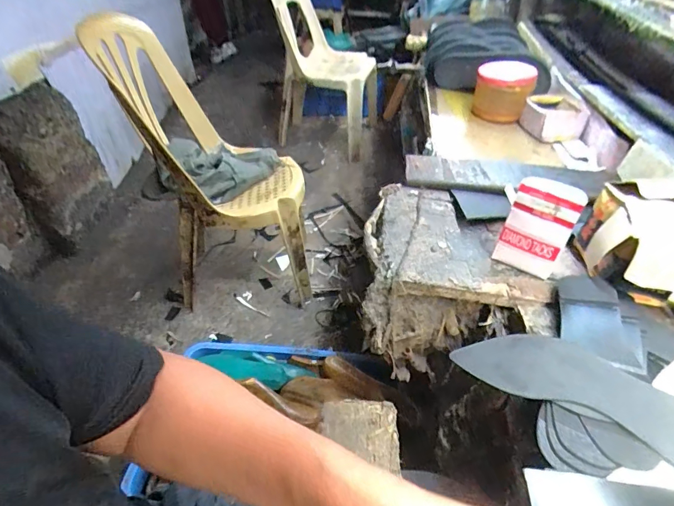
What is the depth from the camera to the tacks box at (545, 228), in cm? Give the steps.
Edges: (558, 181), (523, 271)
Real span across the line of sight ≈ 12.1 cm
Span in the image = √((558 − 523)² + (271 − 181)²) = 97 px
Focal length ≈ 420 px
Distance from the camera = focal length × real span ÷ span in the image = 420 × 12.1 ÷ 97 = 52.4 cm
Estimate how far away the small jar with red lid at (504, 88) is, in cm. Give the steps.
Edges: (474, 87), (535, 87)
Real span across the line of sight ≈ 13.3 cm
Span in the image = 535 − 474 = 61 px
Distance from the camera = focal length × real span ÷ span in the image = 420 × 13.3 ÷ 61 = 91.6 cm
